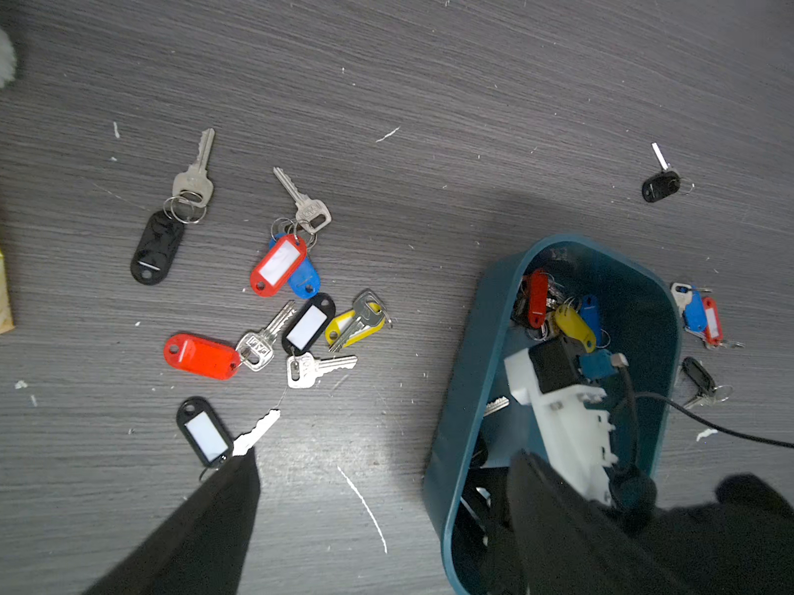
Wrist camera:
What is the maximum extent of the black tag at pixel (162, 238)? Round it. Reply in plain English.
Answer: A ruler laid along the black tag at pixel (162, 238) would read about 5 centimeters.
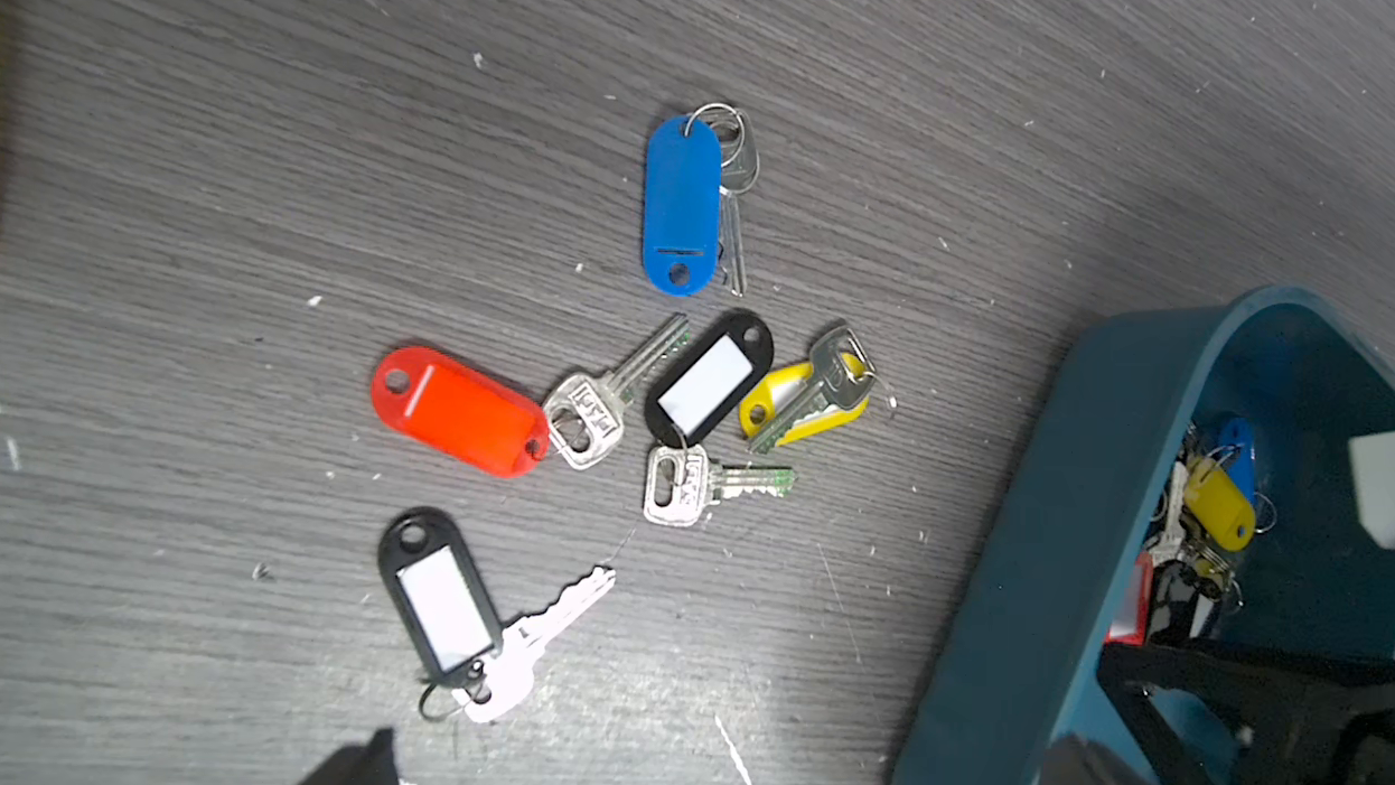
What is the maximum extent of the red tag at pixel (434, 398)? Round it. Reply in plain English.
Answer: A ruler laid along the red tag at pixel (434, 398) would read about 5 centimeters.
